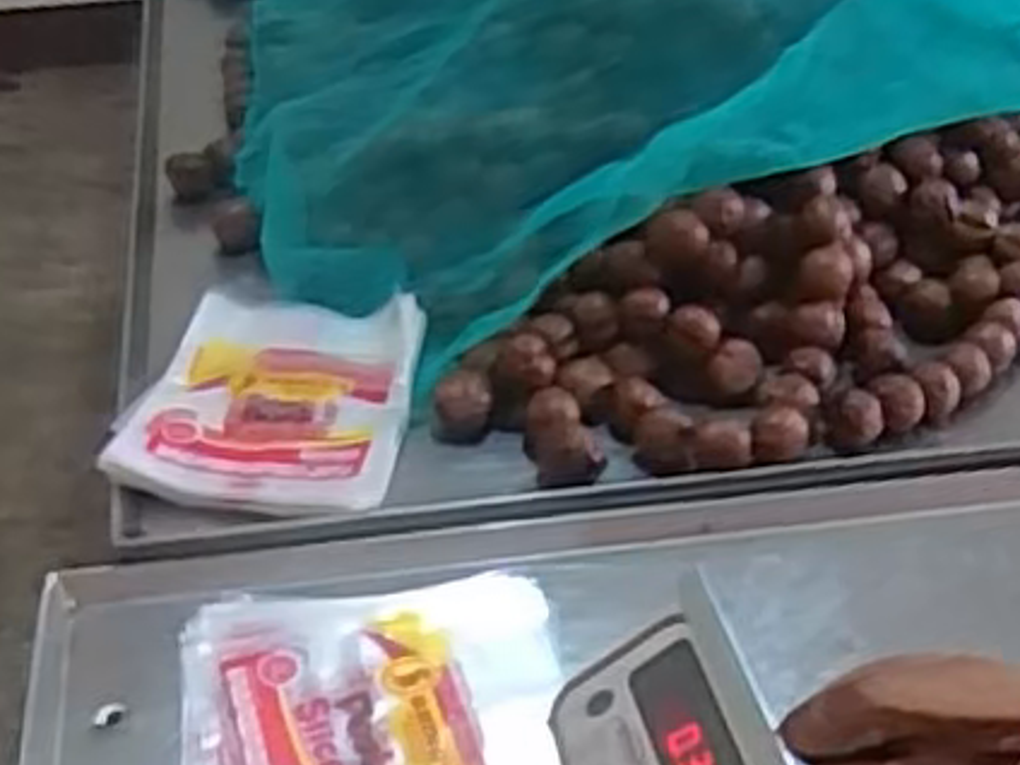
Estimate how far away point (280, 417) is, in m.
0.896
